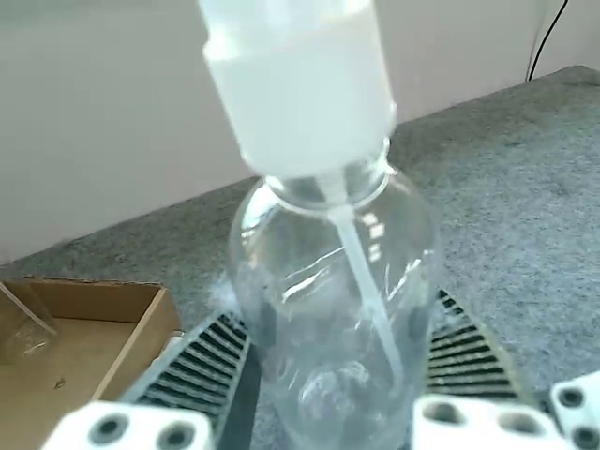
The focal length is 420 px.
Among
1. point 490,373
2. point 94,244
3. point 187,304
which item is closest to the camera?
point 490,373

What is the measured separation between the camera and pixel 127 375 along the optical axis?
257mm

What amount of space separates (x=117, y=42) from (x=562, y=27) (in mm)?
599

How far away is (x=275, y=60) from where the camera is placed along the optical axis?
0.07 meters

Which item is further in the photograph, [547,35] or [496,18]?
[547,35]

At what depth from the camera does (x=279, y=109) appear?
0.07 meters

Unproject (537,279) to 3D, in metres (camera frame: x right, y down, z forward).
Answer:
(0.175, 0.041, 0.312)

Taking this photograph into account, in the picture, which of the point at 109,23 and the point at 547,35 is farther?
the point at 547,35

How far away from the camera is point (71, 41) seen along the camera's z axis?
359 mm

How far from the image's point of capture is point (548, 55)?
62.3 centimetres

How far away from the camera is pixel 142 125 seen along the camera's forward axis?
417 mm

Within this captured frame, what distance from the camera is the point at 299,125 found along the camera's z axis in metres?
0.07

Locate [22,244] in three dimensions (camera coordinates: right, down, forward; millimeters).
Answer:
(-275, 20, 422)

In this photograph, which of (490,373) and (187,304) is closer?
(490,373)

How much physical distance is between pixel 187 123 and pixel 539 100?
0.45 meters

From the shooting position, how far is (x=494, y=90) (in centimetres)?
61.1

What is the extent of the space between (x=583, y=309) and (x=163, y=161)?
39.0 centimetres

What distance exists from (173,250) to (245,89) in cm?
35.6

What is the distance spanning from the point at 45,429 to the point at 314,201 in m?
0.28

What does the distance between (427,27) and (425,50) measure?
2.6 cm

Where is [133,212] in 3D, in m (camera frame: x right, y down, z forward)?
(-0.179, -0.013, 0.457)

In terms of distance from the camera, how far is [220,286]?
0.36 m

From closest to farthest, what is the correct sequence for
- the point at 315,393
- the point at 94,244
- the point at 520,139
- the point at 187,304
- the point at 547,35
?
the point at 315,393 → the point at 187,304 → the point at 94,244 → the point at 520,139 → the point at 547,35
